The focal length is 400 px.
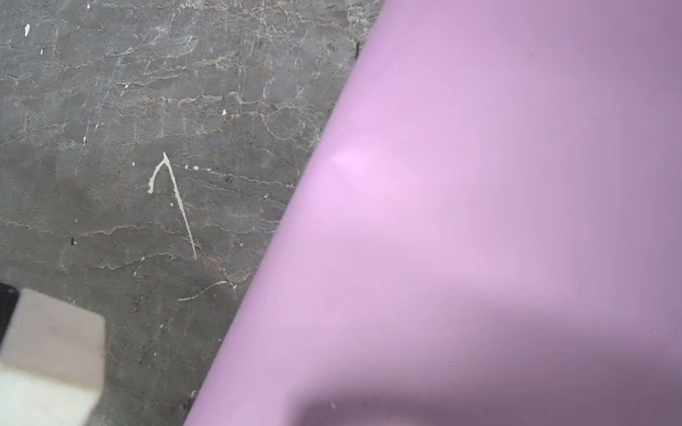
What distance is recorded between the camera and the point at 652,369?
0.268 feet

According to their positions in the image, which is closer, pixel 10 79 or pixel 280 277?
pixel 280 277

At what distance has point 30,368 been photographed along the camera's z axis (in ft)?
0.232

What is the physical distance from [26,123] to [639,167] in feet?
1.229

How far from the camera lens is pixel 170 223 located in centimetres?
23.0

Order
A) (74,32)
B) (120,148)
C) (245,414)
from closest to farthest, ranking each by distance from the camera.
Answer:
(245,414)
(120,148)
(74,32)

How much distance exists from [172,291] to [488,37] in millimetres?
193

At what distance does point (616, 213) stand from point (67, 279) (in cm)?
28.9

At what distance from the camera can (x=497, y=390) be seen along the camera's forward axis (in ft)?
0.293

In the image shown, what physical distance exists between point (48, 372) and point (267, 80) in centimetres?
18.6

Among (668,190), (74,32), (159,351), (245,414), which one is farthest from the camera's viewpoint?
(74,32)

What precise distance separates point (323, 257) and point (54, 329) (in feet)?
0.216

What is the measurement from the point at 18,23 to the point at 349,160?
1.238 ft

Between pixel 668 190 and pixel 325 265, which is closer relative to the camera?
pixel 668 190

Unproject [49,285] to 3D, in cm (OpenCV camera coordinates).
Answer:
(-19.6, 4.6, 25.2)

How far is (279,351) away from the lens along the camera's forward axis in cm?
10.9

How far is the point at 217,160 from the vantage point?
9.03 inches

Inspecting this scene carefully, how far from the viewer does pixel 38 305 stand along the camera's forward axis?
0.088m

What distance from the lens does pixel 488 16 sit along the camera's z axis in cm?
10.6

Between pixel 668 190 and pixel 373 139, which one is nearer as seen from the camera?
pixel 668 190

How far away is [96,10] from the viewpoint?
300mm

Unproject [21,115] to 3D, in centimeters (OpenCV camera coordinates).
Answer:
(-25.0, -7.1, 30.4)

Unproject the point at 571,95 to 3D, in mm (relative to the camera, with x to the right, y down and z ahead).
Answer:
(52, -24, 95)
